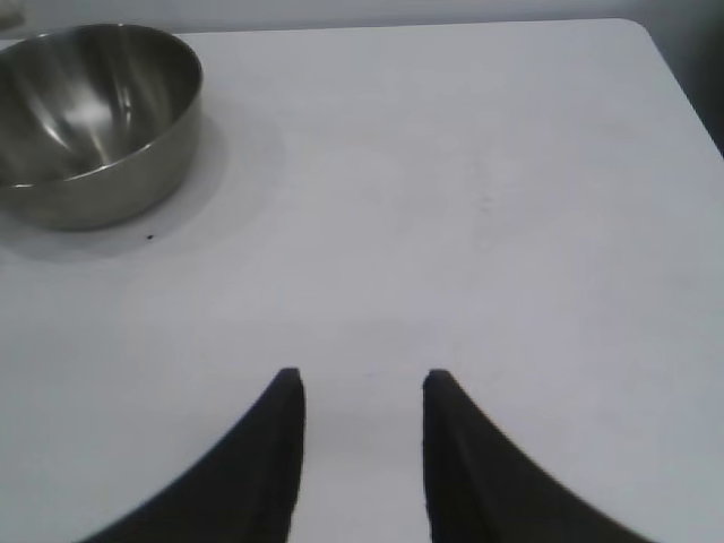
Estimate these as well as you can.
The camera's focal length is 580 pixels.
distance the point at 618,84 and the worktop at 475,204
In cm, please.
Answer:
21.8
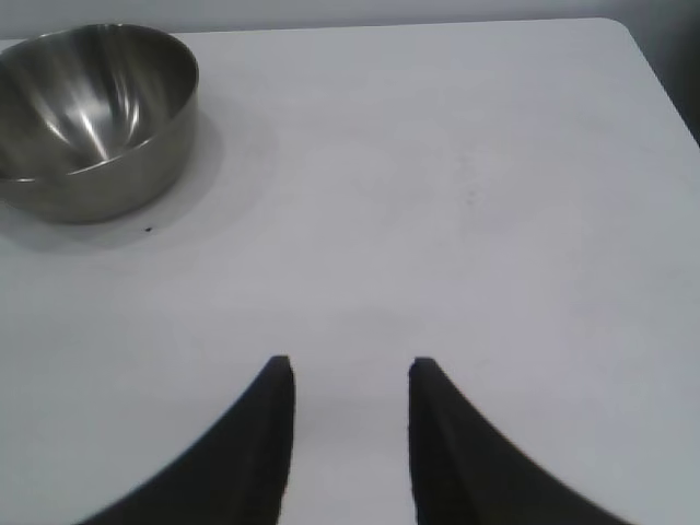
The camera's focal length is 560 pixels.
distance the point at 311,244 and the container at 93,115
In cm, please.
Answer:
25.9
